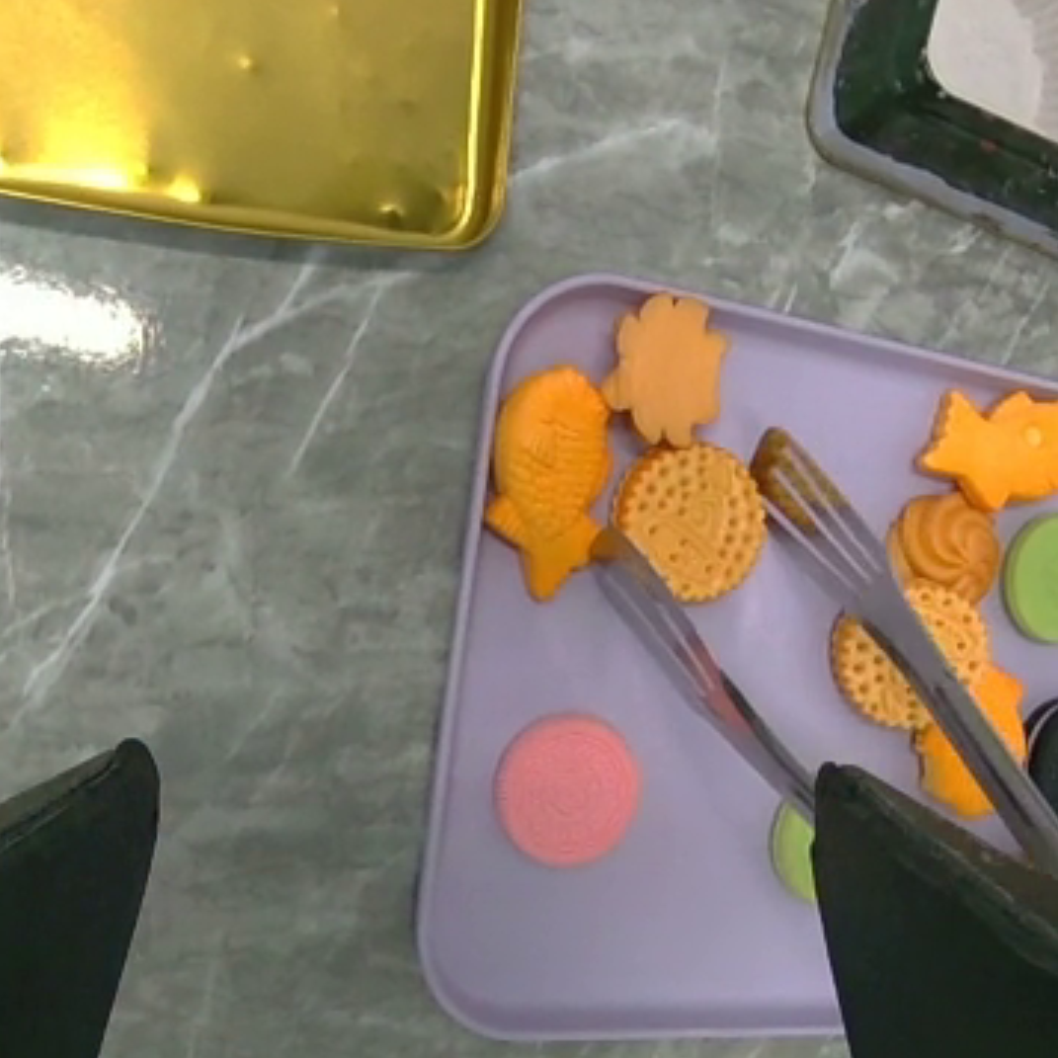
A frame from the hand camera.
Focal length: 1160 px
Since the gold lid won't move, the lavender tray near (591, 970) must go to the left in the image to meet it.
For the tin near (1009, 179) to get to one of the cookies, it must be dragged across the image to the left.
